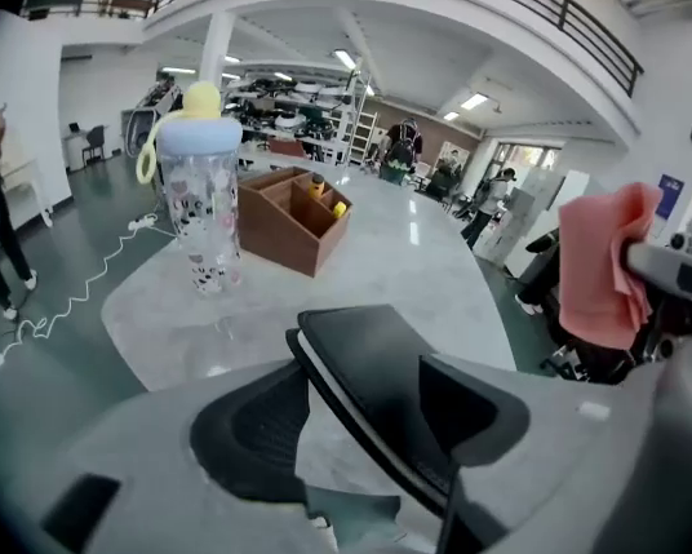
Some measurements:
### Checking: how far is pixel (226, 178) from my camera right now, in cm? No need to be exact. Answer in JSON.
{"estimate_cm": 16}

### In this picture, how far from the camera is pixel (327, 96), in cm? No need to be exact. Answer in JSON.
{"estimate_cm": 163}

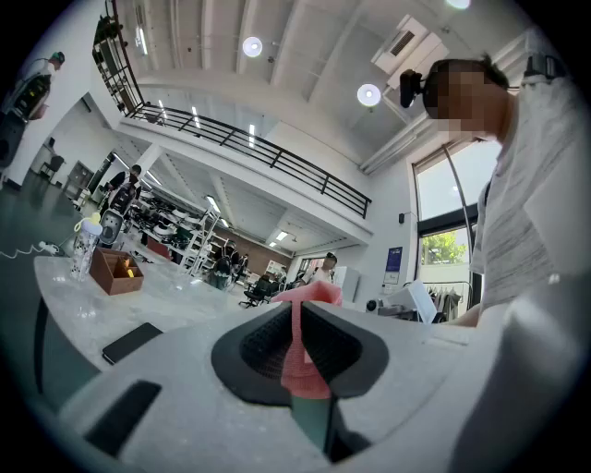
### Checking: how far is pixel (288, 159) from my camera right now, in cm? No need to be exact. Answer in JSON.
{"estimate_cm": 317}

### In this picture, how far from the camera is the blue wall sign at pixel (396, 263), in cm? No need to be exact. Answer in JSON.
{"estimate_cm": 222}

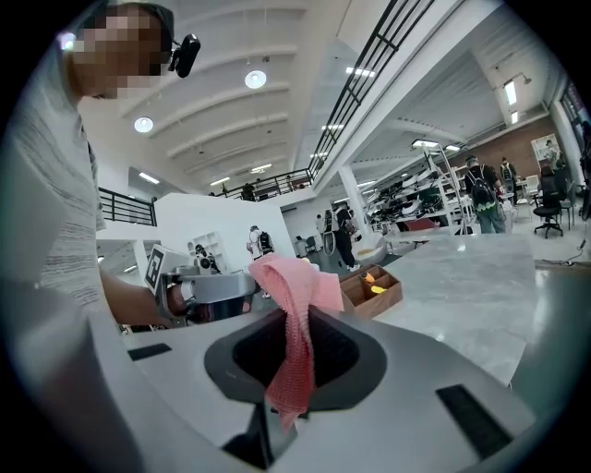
### Checking: how far is the cloth at pixel (293, 304) from my camera right now, in cm? No need to be exact. Answer in JSON.
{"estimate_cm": 9}

### In this picture, how far from the camera is pixel (379, 145), in cm? No need to be exact. Answer in JSON.
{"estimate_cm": 299}

